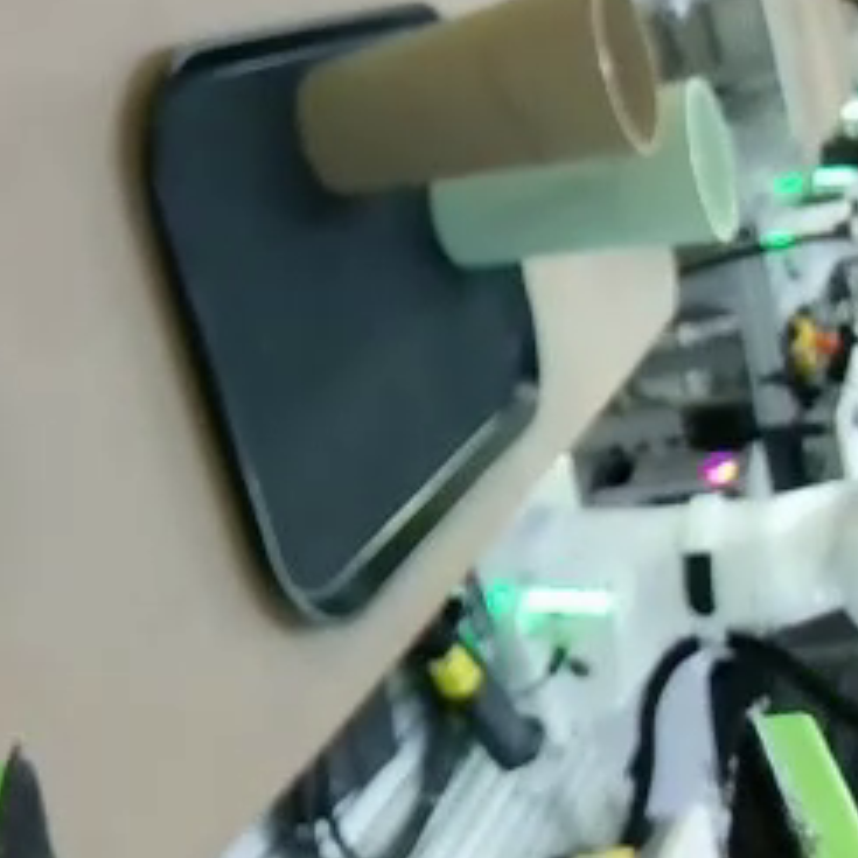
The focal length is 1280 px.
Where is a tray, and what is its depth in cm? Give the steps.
Position in the image: (362, 365)
Opposite edges: (266, 35), (426, 531)
Apparent size = √((426 − 266)² + (531 − 35)²) = 521 px
Real size ≈ 25.9 cm
Distance = focal length × real size / apparent size = 1280 × 25.9 / 521 = 63.6 cm
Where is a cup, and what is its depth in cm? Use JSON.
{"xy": [527, 82], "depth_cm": 53.4}
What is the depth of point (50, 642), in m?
0.423
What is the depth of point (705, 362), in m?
2.777
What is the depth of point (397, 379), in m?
0.657
